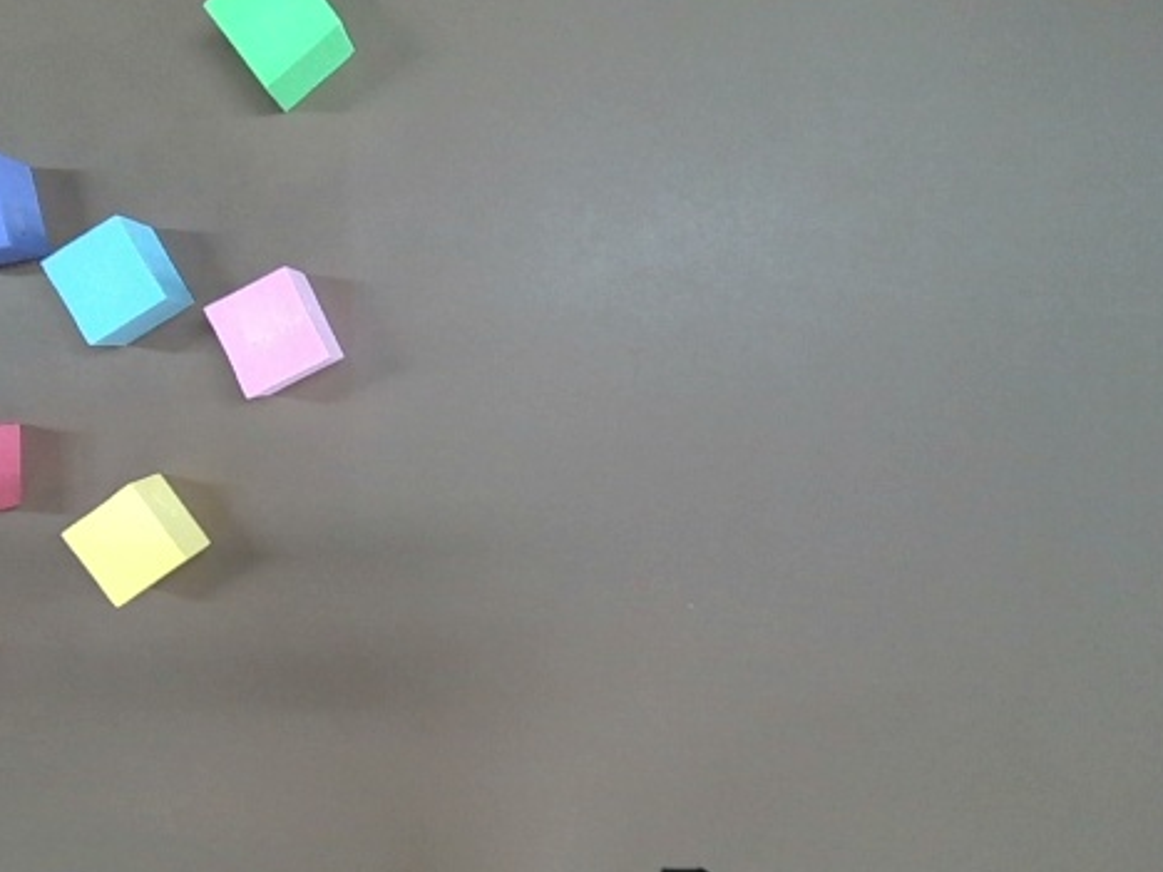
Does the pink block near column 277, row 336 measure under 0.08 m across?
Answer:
Yes
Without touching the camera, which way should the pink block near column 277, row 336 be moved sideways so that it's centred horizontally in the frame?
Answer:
Right
